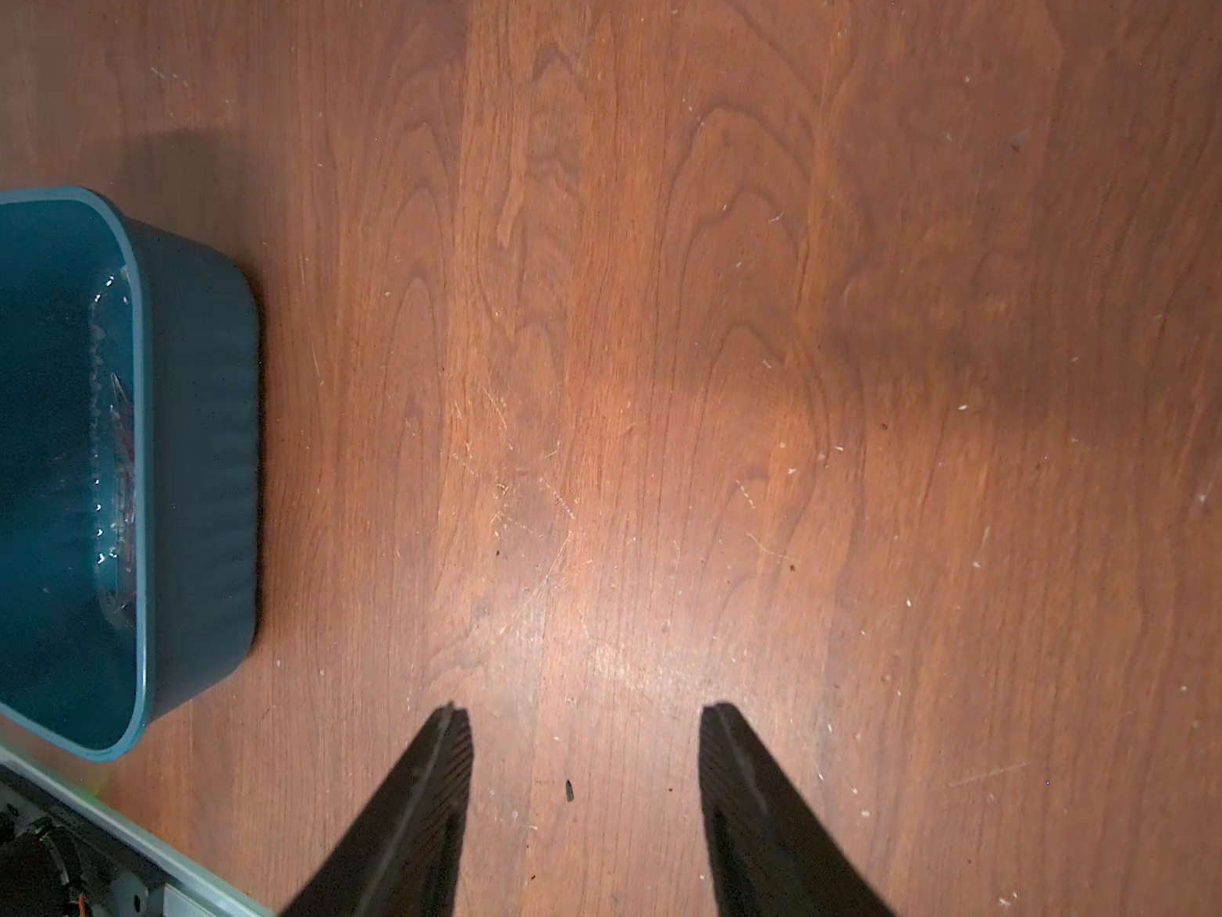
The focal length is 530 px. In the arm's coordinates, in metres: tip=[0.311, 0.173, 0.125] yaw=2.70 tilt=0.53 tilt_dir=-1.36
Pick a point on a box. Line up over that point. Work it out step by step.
Box: at (204, 466)
Going straight down, the gripper lands at: (696, 567)
Offset right in the picture ≈ -0.220 m
Offset up in the picture ≈ 0.032 m
Picture right, in the arm's axes = (cos(yaw), sin(yaw)) = (cos(2.70), sin(2.70)) = (-0.904, 0.427)
Picture up, in the arm's axes = (-sin(yaw), cos(yaw)) = (-0.427, -0.904)
Move = offset right × picture right + offset up × picture up = -0.220 × (-0.904, 0.427) + 0.032 × (-0.427, -0.904) = (0.185, -0.123) m
New position = tip + move = (0.311, 0.173) + (0.185, -0.123) = (0.496, 0.050) m
Length of the move = √(0.185² + (-0.123)²) = 0.222 m
Lined up before moving (within 0.02 m)? 0.222 ≥ 0.02, so no
